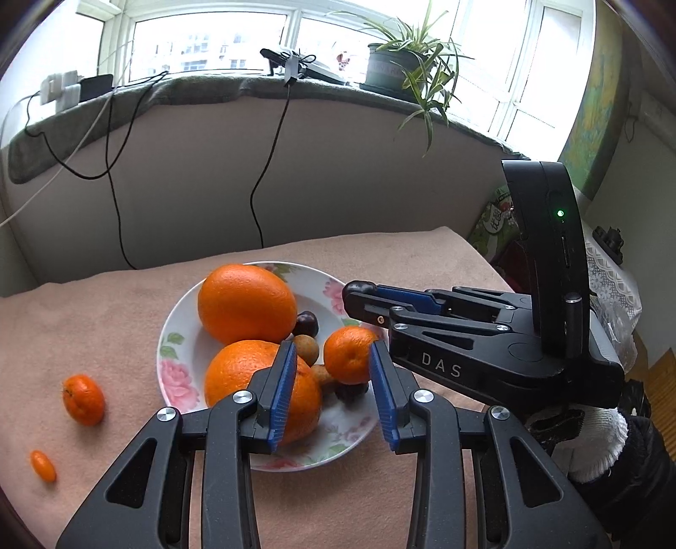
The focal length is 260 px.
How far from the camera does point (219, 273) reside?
6.66 inches

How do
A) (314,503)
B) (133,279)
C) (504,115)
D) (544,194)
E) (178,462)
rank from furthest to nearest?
(504,115)
(133,279)
(314,503)
(544,194)
(178,462)

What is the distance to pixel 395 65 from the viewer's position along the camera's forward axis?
35.2 centimetres

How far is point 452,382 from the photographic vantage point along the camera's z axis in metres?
0.096

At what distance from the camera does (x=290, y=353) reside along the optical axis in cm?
11.0

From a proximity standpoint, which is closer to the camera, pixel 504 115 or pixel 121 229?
pixel 121 229

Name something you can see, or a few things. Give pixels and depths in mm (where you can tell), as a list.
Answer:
- mandarin (350, 354)
- plate (180, 334): 174 mm

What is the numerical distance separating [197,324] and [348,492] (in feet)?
0.566

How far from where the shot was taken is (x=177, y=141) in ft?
0.881

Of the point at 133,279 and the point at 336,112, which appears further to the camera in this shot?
the point at 336,112

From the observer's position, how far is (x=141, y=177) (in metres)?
0.271

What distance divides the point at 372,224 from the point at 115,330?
19.58 inches

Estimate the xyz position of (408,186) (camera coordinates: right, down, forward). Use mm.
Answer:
(160, -204, 514)

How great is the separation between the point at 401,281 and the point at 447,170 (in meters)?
0.387

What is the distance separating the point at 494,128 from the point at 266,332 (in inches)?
83.81

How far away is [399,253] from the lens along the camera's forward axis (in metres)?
0.350

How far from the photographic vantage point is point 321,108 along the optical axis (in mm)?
330

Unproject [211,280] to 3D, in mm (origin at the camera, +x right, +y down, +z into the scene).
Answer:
(-84, -1, 166)
